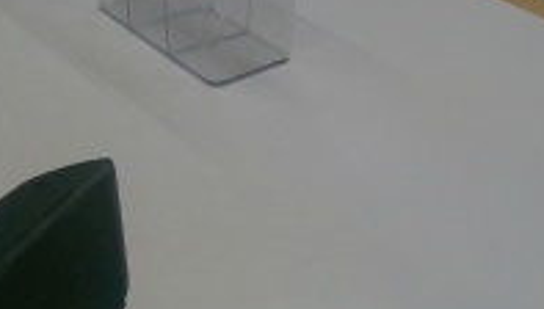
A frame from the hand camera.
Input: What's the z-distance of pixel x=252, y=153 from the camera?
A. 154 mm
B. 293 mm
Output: B. 293 mm
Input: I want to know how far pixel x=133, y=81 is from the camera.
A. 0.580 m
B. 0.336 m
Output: B. 0.336 m
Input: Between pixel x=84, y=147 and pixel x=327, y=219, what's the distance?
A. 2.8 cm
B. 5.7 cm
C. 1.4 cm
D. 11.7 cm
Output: D. 11.7 cm
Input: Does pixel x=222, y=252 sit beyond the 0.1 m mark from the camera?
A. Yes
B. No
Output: A. Yes
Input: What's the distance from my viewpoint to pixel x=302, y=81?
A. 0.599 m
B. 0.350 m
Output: B. 0.350 m
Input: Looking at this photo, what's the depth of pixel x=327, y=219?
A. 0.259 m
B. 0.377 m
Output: A. 0.259 m
